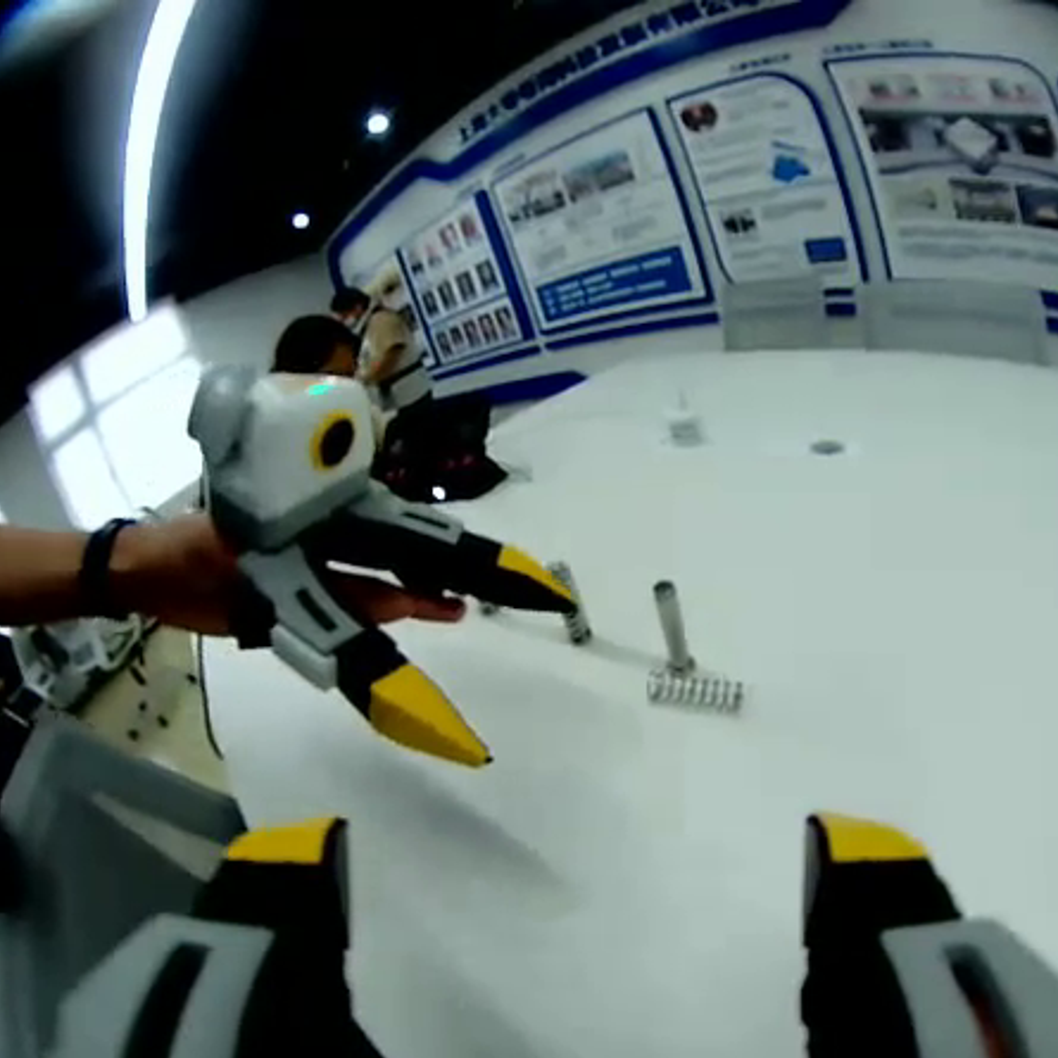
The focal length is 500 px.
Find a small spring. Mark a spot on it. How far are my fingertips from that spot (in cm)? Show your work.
Where the fingertips would meet: pixel (593, 817), depth ≈ 12.5 cm
Small spring: pixel (700, 690), depth ≈ 25.7 cm
Forward = object depth − fingertip depth = 25.7 − 12.5 = 13.2 cm
Right of the fingertips ≈ 6.1 cm
Down from the fingertips ≈ -0.8 cm
Straight-line distance = √(forward² + right² + down²) = √(13.2² + 6.1² + (-0.8)²) = 14.6 cm
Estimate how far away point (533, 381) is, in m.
3.069
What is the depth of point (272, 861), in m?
0.079
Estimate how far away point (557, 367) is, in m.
2.869
